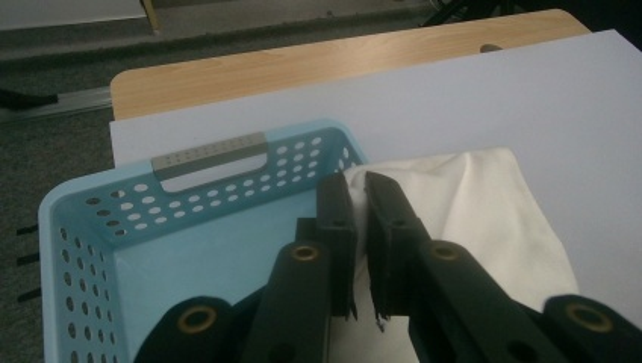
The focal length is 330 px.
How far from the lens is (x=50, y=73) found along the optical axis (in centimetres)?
109.2

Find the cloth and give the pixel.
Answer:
(455, 210)

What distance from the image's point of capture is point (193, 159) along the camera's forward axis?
0.226 meters

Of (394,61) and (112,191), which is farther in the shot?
(394,61)

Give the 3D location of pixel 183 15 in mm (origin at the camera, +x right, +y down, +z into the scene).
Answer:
(-560, -677, 1330)

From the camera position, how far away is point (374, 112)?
391 mm

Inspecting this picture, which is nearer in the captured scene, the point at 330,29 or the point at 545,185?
the point at 545,185

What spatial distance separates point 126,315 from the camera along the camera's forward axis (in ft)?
0.798

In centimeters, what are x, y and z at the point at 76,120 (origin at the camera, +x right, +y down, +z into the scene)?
(-77.3, -19.4, 102.8)

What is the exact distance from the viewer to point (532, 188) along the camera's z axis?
0.368m

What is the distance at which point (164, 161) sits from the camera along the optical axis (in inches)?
8.83

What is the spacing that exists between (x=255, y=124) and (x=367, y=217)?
27.8 centimetres

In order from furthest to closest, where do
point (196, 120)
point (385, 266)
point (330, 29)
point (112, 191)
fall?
point (330, 29) > point (196, 120) > point (112, 191) > point (385, 266)

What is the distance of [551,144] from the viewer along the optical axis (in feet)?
1.339

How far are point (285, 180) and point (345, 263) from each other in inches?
8.62

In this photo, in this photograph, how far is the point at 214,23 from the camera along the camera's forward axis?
1336 millimetres

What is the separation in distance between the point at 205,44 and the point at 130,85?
39.55 inches

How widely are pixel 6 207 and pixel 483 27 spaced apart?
3.939ft
